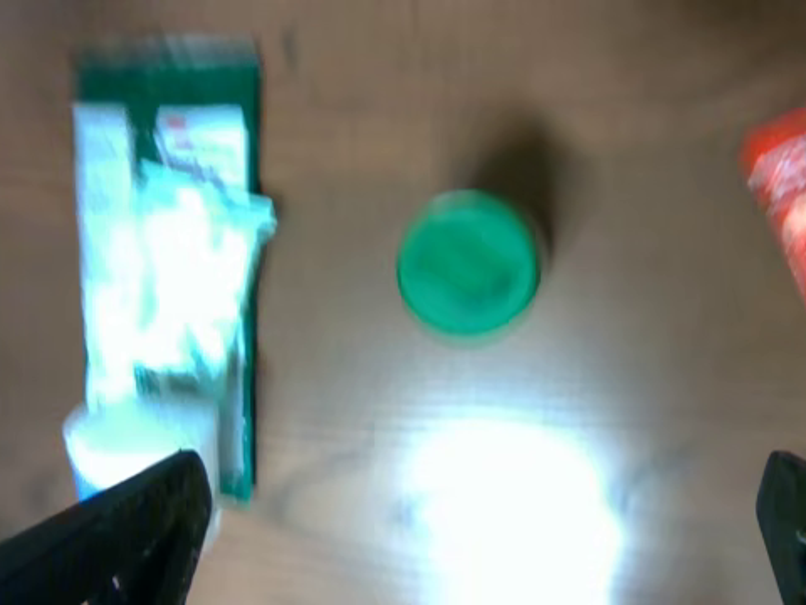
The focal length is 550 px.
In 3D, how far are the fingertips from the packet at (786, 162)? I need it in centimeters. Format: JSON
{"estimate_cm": 26.8}
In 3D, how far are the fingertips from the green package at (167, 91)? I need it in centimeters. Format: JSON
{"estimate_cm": 36.6}
